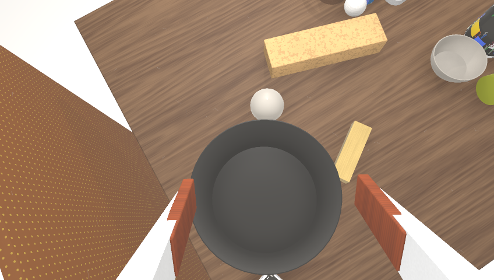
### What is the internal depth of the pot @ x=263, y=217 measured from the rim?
103 mm

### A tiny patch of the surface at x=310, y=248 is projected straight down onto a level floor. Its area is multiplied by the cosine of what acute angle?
84 degrees

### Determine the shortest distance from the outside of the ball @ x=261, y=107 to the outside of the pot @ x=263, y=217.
29 mm

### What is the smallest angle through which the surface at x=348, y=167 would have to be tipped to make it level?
0 degrees

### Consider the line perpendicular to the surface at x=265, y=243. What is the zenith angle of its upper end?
0 degrees

